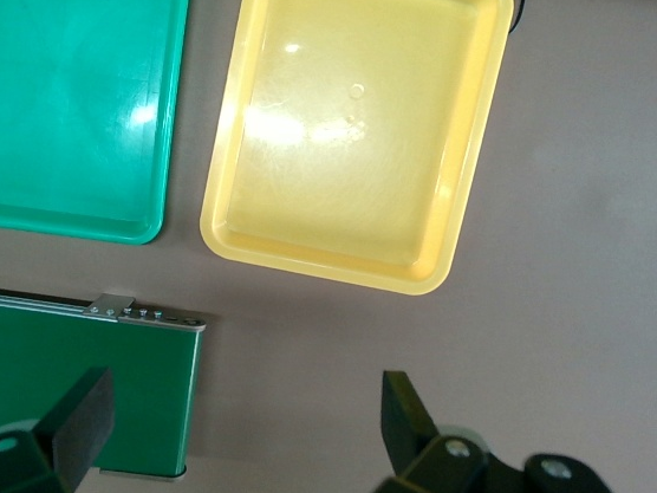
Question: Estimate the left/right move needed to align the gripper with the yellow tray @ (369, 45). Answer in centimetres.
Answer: Right 10.5 centimetres

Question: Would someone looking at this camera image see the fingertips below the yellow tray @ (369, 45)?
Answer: Yes

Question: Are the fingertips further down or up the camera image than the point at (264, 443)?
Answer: Up

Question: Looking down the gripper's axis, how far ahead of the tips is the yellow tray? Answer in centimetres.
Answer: 33.7 centimetres

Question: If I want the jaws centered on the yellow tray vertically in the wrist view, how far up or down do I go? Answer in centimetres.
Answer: Up 19.8 centimetres

